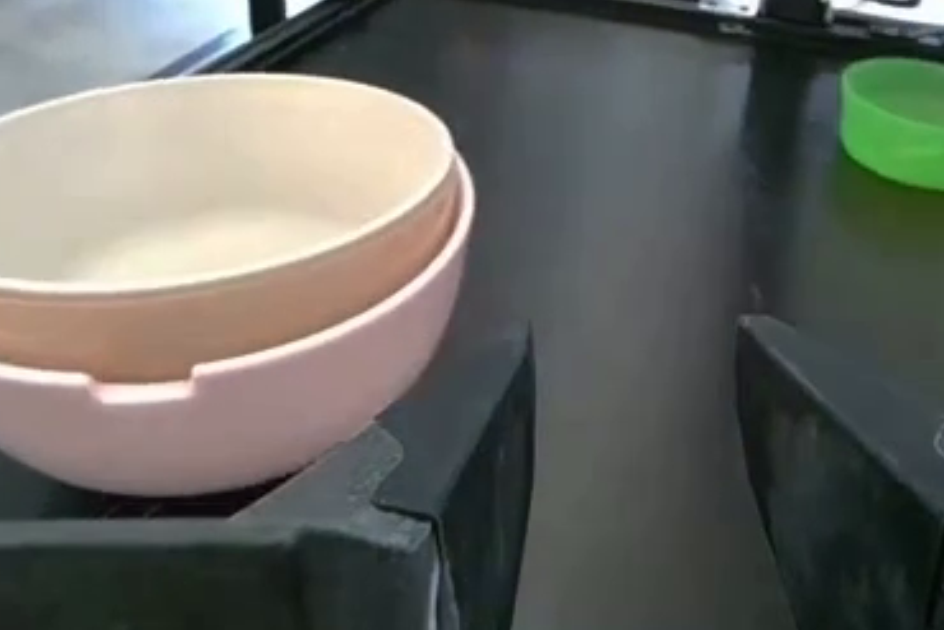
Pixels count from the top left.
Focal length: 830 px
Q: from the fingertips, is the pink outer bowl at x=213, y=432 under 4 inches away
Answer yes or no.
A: no
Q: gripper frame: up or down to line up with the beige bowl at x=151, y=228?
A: down
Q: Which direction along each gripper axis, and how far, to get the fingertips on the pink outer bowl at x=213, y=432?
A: left by 4.1 inches, then down by 3.0 inches, then forward by 3.6 inches
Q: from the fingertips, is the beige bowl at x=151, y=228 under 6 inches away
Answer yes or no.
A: no
